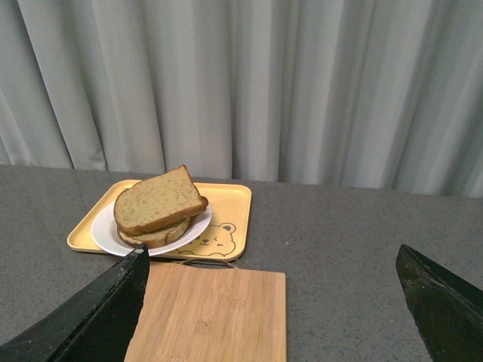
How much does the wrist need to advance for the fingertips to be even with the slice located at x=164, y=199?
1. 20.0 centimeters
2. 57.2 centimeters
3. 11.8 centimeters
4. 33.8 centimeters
4
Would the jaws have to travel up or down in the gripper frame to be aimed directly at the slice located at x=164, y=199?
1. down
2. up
1
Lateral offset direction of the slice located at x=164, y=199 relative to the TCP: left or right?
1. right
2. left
2
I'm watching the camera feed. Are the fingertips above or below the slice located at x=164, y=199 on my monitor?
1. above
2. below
2
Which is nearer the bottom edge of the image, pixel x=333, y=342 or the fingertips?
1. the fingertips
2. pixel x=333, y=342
2
